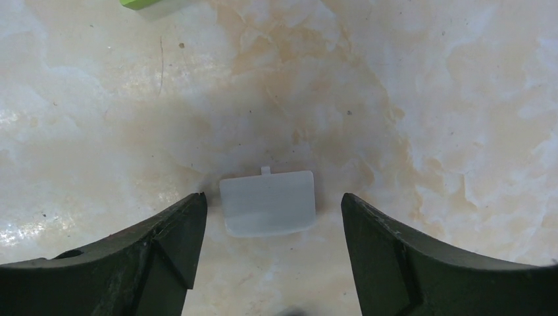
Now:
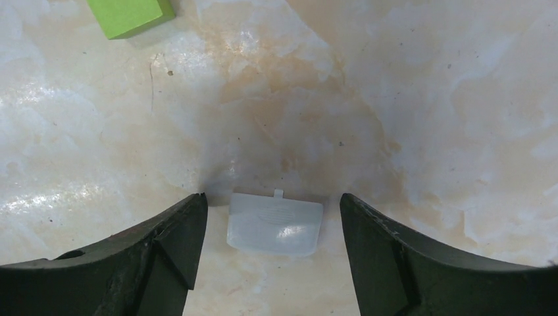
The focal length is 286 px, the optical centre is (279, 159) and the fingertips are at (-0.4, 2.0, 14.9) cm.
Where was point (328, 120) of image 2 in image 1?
[336, 89]
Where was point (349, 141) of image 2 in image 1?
[357, 109]
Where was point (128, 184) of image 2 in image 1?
[133, 167]
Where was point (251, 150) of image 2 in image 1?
[262, 123]
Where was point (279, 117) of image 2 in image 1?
[290, 88]
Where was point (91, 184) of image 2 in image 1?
[91, 169]
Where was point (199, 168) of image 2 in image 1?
[210, 146]
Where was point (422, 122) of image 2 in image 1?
[422, 87]
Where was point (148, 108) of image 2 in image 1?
[157, 83]
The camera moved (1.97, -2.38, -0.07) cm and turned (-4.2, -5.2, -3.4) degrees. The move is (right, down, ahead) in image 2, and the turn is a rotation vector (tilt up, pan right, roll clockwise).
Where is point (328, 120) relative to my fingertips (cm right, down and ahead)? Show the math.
In image 1: (336, 89)
Lens distortion: small
With the camera's turn undone = (336, 89) rotated by (4.2, 5.2, 3.4) degrees = (370, 69)
Parallax in y = 69 − 120 = -51 px
Pixels from centre = 69 − 159 = -90 px
Depth = (focal length × move down − pixels from centre × move ahead) ÷ parallax = (286 × (-2.38) − (-90) × (-0.07)) ÷ (-51) = (-680.68 − 6.3) ÷ (-51) = -686.98 ÷ (-51) = 13.5 cm
Right of the camera = (x − centre x) × depth ÷ focal length = (328 − 279) × 13.5 ÷ 286 = 2.3 cm
Down from the camera = (y − centre y) × depth ÷ focal length = (120 − 159) × 13.5 ÷ 286 = -1.8 cm
From the fingertips = (right, down, depth) − fingertips = (2.3, -1.8, 13.5) − (-0.4, 2.0, 14.9) = (2.7, -3.8, -1.4) cm
Between the fingers? no
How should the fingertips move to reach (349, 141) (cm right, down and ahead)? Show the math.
In image 1: (357, 109)
Lens distortion: small
With the camera's turn undone = (357, 109) rotated by (4.2, 5.2, 3.4) degrees = (391, 91)
Parallax in y = 91 − 141 = -50 px
Pixels from centre = 91 − 159 = -68 px
Depth = (focal length × move down − pixels from centre × move ahead) ÷ parallax = (286 × (-2.38) − (-68) × (-0.07)) ÷ (-50) = (-680.68 − 4.76) ÷ (-50) = -685.44 ÷ (-50) = 13.7 cm
Right of the camera = (x − centre x) × depth ÷ focal length = (349 − 279) × 13.7 ÷ 286 = 3.4 cm
Down from the camera = (y − centre y) × depth ÷ focal length = (141 − 159) × 13.7 ÷ 286 = -0.9 cm
From the fingertips = (right, down, depth) − fingertips = (3.4, -0.9, 13.7) − (-0.4, 2.0, 14.9) = (3.8, -2.9, -1.2) cm
Between the fingers? no
